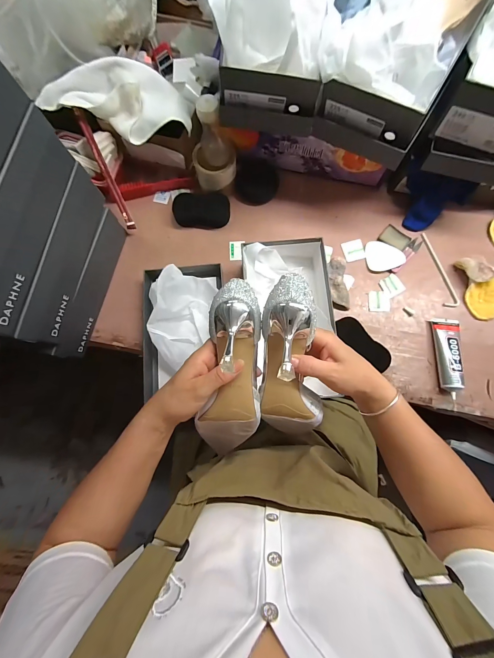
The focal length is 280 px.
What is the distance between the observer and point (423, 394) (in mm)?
543

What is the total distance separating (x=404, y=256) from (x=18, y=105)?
68.0 cm

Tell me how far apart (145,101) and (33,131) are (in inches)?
9.78

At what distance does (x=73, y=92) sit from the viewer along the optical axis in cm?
53.2

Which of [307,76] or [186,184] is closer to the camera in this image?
[307,76]

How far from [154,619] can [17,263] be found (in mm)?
431

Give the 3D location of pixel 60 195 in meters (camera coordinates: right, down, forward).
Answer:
(-0.292, -0.208, 0.431)

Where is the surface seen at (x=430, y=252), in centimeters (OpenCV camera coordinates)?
(40.1, -16.8, 60.2)

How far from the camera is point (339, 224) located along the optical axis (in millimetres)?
628

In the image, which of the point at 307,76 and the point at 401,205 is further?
the point at 401,205

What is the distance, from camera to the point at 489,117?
421 millimetres

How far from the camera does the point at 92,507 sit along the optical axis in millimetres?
306

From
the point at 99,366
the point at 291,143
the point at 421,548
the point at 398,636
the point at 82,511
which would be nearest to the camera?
the point at 398,636

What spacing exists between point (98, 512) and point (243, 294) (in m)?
0.293

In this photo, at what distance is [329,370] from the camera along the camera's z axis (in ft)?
1.016

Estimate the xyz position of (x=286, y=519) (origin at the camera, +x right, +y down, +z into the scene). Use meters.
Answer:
(0.038, 0.186, 0.269)

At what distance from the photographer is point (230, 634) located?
183 millimetres

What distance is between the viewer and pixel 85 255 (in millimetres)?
515

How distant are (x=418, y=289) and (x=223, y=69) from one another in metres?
0.535

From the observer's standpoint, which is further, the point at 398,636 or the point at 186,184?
the point at 186,184

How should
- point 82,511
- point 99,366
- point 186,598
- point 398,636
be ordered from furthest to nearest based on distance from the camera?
point 99,366 > point 82,511 > point 186,598 > point 398,636

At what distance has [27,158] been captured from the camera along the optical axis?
365mm

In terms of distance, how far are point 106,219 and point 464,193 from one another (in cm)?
72.3
